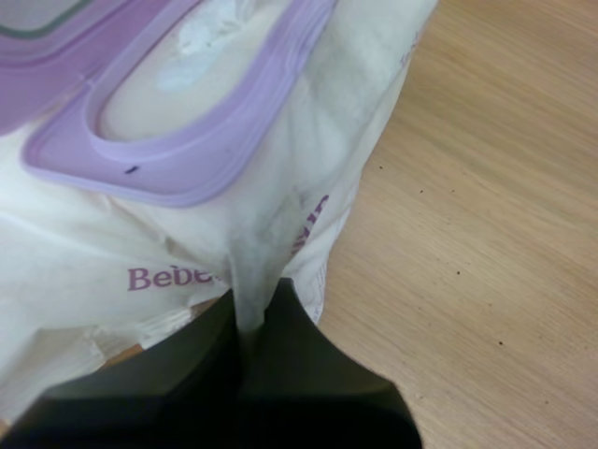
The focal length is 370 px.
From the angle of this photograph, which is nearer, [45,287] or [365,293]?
[45,287]

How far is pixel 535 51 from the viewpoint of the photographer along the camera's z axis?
23.8 centimetres

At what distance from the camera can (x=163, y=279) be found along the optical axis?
0.13 metres

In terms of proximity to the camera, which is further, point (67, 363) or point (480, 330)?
point (480, 330)

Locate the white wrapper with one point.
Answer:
(355, 94)

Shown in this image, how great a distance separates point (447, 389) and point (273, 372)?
108mm

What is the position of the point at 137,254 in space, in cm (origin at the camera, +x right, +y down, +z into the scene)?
(-6.2, 1.2, 13.4)

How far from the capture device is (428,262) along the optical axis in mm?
163

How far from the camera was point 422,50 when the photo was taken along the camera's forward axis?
0.22 m

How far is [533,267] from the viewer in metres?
0.17

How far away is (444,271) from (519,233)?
1.91 inches

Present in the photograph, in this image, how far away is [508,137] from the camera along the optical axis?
20.2 centimetres

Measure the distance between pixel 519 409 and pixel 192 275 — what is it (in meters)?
0.14

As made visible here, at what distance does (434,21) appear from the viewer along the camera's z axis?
0.23 m

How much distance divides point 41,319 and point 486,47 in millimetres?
276

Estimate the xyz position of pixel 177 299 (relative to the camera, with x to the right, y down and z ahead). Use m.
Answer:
(-0.048, 0.029, 0.135)

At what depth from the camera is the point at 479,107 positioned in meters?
0.21

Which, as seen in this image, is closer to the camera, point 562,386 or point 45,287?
point 45,287
